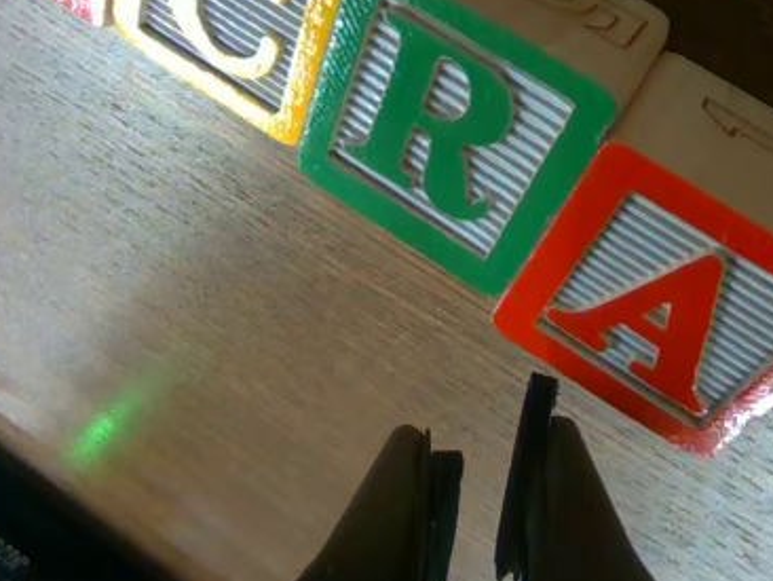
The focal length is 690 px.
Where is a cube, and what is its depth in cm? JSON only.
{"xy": [495, 49], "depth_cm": 6.7}
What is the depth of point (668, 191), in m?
0.066
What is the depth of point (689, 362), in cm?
7.4
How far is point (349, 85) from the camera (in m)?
0.076
